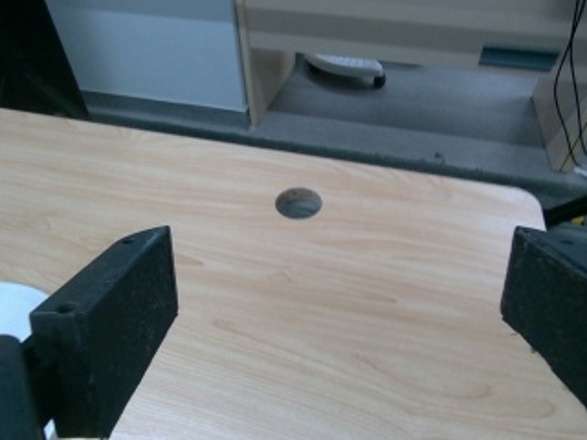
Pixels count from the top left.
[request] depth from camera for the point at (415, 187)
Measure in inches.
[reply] 17.3
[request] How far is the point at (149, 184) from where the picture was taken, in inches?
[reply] 18.0
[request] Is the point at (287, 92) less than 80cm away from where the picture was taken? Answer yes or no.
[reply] No
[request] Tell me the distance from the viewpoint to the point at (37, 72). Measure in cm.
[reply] 140.4
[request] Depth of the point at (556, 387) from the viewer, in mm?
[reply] 279
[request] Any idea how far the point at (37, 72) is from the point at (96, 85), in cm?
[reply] 30.0
